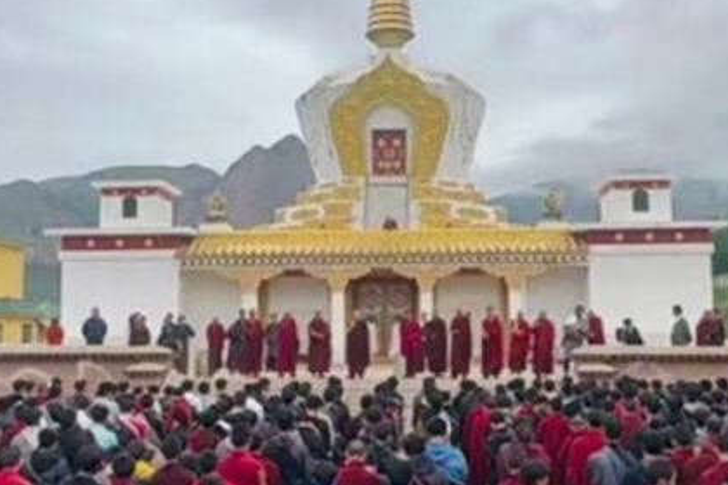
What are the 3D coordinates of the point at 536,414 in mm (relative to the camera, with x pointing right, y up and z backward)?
(1846, -1847, -11735)

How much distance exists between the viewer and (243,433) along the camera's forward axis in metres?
8.73

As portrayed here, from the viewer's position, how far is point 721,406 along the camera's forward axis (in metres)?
11.9

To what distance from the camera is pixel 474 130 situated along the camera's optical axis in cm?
3212

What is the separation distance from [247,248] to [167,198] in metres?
2.93

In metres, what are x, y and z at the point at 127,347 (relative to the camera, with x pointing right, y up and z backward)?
(-4.49, -1.99, -20.93)

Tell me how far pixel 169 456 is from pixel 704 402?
21.5 ft

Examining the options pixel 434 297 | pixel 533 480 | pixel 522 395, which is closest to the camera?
pixel 533 480

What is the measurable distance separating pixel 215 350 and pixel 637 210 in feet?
36.3

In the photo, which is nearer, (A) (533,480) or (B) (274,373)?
(A) (533,480)

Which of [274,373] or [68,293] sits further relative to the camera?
[68,293]

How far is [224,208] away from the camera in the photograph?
29256mm

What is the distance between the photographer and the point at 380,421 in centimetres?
1034

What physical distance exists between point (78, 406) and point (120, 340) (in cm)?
1611

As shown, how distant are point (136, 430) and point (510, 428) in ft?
11.9

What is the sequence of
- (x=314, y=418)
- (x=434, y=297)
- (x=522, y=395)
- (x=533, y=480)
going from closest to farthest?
(x=533, y=480)
(x=314, y=418)
(x=522, y=395)
(x=434, y=297)

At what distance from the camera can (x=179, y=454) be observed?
8.34 metres

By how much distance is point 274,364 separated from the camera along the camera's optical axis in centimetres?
2267

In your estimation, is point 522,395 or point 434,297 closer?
point 522,395

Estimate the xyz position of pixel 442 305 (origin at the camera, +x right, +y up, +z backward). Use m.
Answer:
(1.98, -1.59, -27.60)

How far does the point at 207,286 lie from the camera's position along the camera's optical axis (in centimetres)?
2778

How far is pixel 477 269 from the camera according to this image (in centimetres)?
2669

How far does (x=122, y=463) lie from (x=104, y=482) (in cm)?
30
